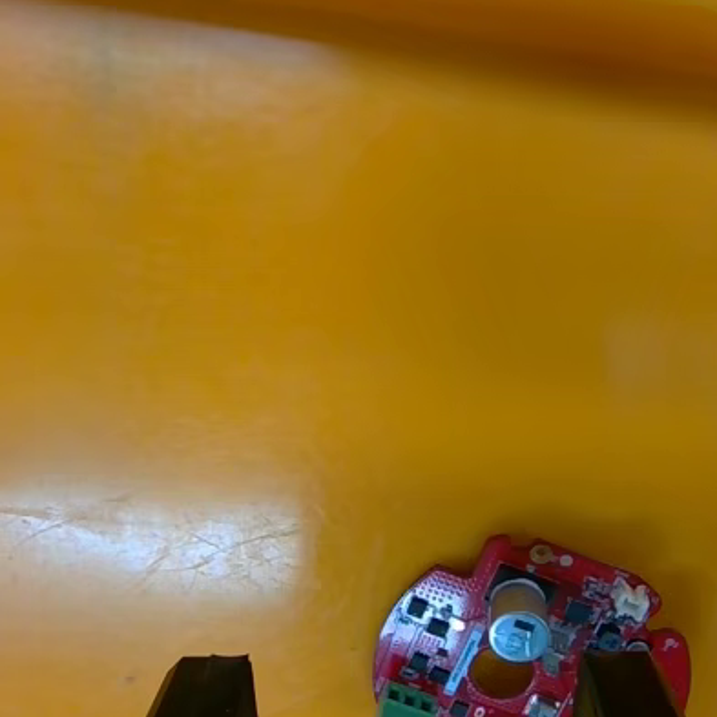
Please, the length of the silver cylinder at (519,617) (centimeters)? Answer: 2.0
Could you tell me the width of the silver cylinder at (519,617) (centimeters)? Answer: 1.4
